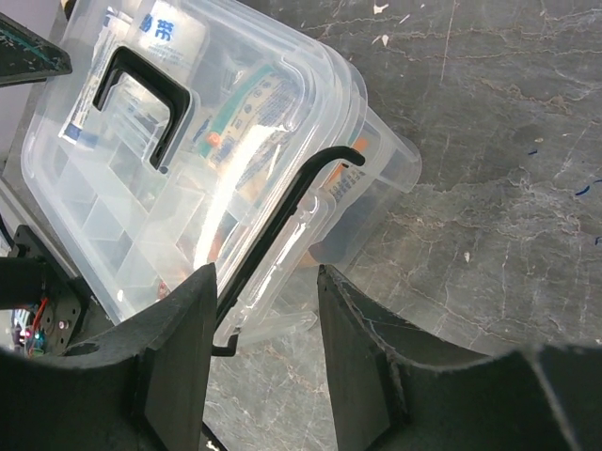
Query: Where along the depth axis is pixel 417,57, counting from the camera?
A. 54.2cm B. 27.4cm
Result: B.
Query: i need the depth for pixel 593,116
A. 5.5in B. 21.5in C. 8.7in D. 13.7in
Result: C.
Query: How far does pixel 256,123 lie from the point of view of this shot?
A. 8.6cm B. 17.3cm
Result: B.
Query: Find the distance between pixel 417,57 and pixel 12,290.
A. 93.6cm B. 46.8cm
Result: B.
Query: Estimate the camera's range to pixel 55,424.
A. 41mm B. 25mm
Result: A.
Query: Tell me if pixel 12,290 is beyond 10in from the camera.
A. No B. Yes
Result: B.
